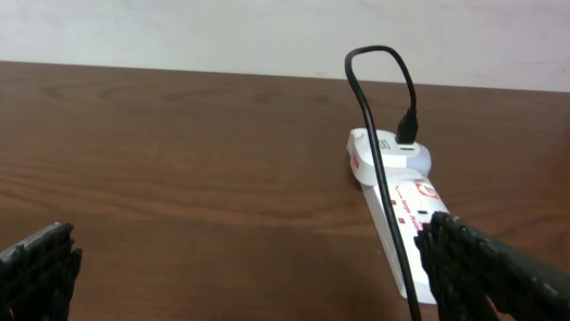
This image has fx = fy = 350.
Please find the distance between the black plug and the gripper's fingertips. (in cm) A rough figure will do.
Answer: 29 cm
